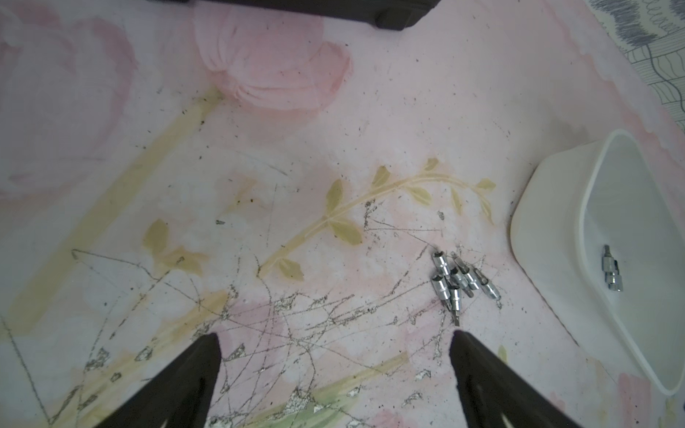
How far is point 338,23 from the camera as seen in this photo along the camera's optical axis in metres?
0.194

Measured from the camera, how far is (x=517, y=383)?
0.232ft

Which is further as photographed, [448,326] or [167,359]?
[448,326]

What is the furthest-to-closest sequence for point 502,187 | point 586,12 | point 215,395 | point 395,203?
point 586,12 > point 502,187 > point 395,203 > point 215,395

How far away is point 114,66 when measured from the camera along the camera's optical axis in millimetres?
133

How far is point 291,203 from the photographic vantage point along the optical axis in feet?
0.564

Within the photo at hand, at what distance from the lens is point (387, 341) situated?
200 mm

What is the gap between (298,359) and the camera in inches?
6.67

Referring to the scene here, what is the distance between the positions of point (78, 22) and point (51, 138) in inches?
2.44

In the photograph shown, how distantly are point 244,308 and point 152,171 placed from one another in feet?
0.308

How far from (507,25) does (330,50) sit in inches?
9.43

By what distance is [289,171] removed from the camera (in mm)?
172

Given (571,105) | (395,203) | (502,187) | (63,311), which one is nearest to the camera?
(63,311)

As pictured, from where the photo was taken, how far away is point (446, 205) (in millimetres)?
234

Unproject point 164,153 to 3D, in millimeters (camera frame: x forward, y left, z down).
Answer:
(141, 105, -34)

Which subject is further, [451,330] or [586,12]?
[586,12]

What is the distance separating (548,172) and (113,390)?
0.385 metres

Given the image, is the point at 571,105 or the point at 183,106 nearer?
the point at 183,106

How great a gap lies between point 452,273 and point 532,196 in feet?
0.401

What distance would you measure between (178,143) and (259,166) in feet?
0.156

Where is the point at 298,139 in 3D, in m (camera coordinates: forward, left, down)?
(0.176, 0.032, -0.051)

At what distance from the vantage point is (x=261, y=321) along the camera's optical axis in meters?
0.160

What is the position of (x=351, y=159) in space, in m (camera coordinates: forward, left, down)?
(0.194, -0.007, -0.041)
